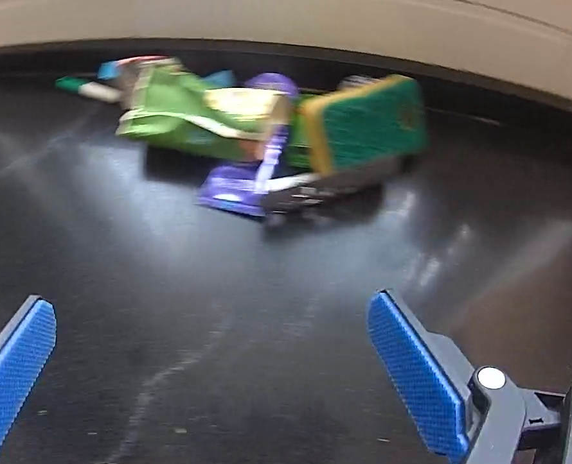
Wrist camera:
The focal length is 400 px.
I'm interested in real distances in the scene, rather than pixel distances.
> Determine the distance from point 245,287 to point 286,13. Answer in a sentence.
It comes to 236 mm.
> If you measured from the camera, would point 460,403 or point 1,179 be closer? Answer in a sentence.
Point 460,403 is nearer.
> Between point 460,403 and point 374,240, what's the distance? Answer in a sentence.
That's roughly 227 mm.
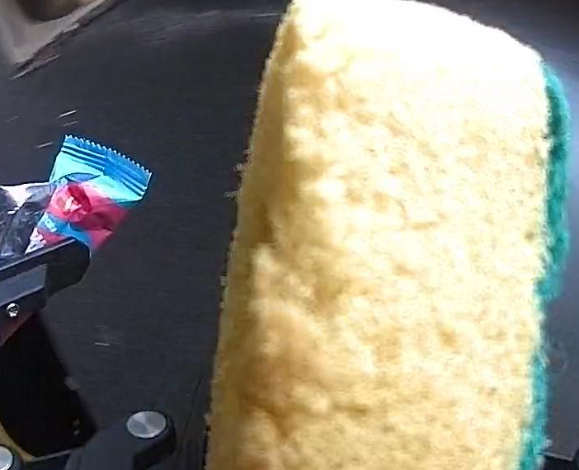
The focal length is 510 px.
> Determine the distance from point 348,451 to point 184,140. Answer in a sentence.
It comes to 298 mm.
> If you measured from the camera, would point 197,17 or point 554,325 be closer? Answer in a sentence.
Point 554,325 is nearer.
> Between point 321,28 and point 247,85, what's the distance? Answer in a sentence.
That's roughly 289 mm.
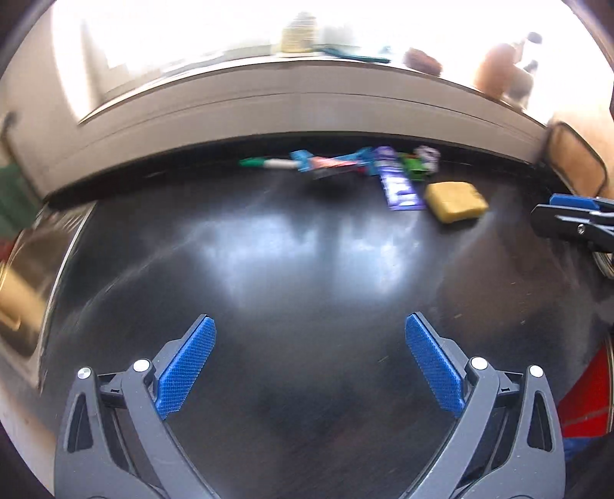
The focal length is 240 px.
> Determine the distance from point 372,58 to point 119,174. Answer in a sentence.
It comes to 528 mm.
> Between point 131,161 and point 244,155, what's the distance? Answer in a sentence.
That's roughly 248 mm.
